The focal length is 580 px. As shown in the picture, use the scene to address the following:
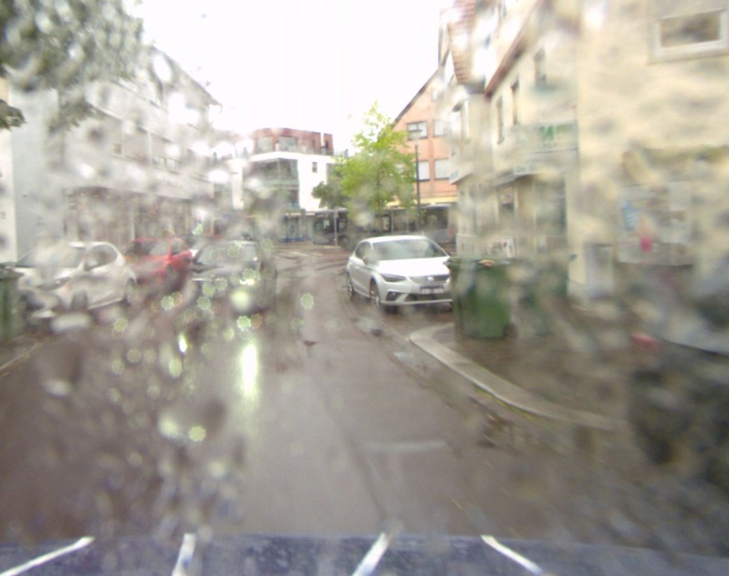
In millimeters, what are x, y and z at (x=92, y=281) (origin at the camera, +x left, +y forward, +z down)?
(5070, 9972, -61)

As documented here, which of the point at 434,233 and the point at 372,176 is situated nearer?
the point at 372,176

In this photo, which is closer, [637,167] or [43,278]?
[43,278]

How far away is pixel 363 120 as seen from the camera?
75.8ft

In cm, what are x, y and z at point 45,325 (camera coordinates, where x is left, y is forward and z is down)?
(527, 871, 69)

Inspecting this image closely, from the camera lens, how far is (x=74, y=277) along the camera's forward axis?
950cm

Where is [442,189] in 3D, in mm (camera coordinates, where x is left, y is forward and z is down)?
(-5329, 48422, -7739)

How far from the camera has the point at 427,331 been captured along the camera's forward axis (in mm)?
11088

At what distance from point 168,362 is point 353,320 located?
189 inches

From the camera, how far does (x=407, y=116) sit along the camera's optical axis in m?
48.6

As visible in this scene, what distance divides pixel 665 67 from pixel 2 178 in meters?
13.7

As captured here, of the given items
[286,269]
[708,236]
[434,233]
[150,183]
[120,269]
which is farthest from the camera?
[434,233]

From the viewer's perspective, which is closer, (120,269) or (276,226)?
(120,269)

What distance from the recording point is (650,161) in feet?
34.1

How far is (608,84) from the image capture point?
34.9ft

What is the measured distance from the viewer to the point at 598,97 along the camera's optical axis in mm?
10699

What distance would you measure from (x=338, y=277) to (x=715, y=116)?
517 inches

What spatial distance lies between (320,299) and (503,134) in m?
8.81

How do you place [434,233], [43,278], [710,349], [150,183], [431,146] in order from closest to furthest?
[710,349]
[43,278]
[150,183]
[434,233]
[431,146]

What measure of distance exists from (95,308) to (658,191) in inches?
366

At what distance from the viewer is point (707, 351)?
3.39 m

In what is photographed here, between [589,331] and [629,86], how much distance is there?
13.0 ft

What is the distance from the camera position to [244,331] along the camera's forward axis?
9.93 metres
